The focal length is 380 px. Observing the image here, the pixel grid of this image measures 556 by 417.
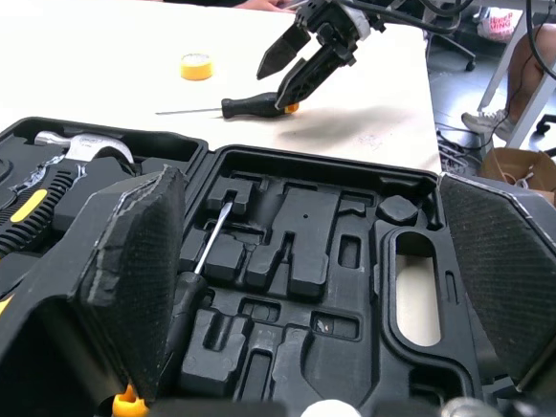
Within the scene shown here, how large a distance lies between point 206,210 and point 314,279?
0.099 metres

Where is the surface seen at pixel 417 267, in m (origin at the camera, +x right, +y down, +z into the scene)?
(0.094, 0.040, 0.252)

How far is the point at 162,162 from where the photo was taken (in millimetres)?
311

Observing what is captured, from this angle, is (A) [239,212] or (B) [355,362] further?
(A) [239,212]

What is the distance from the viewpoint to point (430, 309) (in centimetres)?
22.7

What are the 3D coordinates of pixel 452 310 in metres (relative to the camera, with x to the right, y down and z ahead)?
(0.098, 0.057, 0.208)

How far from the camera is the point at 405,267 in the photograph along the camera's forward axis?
25.2 cm

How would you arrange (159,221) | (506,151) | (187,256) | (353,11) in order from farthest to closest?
(506,151), (353,11), (187,256), (159,221)

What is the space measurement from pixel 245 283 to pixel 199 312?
3.5 cm

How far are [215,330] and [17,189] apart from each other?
0.191m

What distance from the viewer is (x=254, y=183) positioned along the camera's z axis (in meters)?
0.298

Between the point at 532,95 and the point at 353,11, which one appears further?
the point at 532,95

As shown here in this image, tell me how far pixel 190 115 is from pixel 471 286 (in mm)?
400

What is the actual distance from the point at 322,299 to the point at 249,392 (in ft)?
0.229

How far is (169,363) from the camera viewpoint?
18.8cm

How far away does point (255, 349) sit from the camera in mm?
204

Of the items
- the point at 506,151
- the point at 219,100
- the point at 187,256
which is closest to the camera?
the point at 187,256

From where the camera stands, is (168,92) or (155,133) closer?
(155,133)

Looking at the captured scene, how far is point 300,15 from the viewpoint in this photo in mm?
365

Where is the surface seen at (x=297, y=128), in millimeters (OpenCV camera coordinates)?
(20, -86, 408)

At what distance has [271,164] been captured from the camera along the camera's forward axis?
12.48 inches

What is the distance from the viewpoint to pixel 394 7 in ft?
1.127

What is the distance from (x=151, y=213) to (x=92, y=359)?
0.026 m
